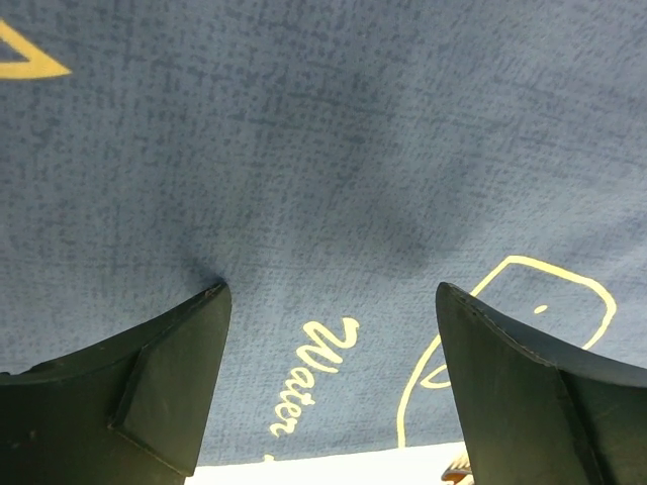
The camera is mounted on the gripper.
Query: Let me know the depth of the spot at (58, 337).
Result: approximately 14.1 cm
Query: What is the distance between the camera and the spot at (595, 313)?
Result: approximately 21.7 cm
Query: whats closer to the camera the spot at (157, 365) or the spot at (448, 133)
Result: the spot at (157, 365)
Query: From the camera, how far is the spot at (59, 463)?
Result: approximately 6.2 cm
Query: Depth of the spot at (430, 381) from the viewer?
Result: approximately 21.9 cm
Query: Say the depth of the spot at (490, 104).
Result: approximately 12.6 cm
